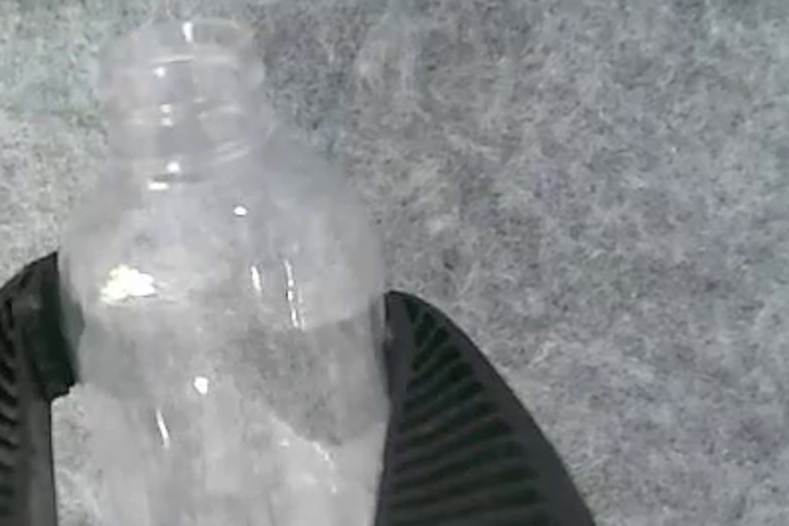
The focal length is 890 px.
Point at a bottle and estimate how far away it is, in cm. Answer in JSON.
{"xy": [223, 270], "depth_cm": 12.3}
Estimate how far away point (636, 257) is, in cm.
17.8
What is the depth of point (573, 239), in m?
0.18
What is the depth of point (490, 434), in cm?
9.7
